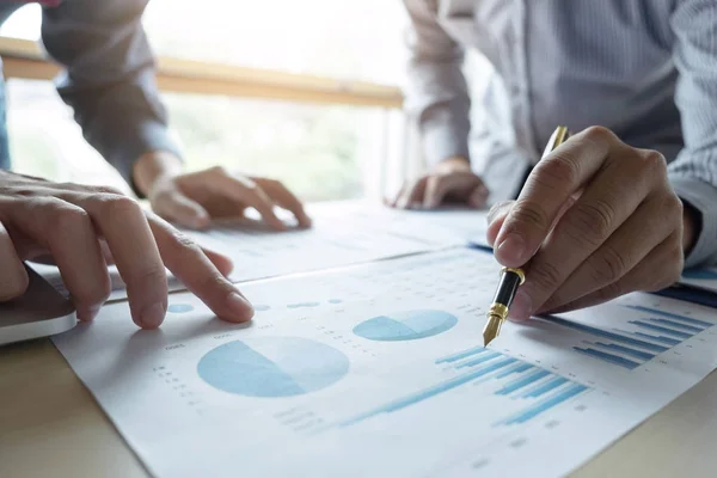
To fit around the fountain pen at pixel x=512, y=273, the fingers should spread 1.0 centimeters.
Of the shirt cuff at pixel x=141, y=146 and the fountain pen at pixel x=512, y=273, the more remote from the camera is the shirt cuff.
